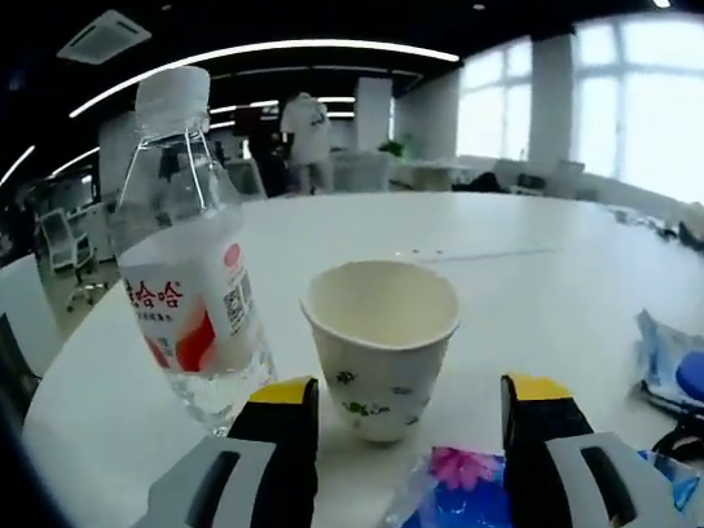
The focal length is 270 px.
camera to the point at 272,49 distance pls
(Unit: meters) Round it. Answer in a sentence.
Along the camera's viewing axis, the point at 272,49 is 3.4 meters out.
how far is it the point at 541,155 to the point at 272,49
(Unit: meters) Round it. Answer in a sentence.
Measured in 3D, the distance from the point at 541,155 to the point at 272,49 is 4.4 meters.
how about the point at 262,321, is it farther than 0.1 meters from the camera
yes
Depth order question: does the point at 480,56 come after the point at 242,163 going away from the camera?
yes
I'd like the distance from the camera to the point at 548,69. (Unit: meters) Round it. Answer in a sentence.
The camera sees the point at 548,69 at a depth of 1.9 meters.
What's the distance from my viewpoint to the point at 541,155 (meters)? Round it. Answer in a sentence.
Relative to the camera, the point at 541,155 sits at a depth of 2.4 meters.
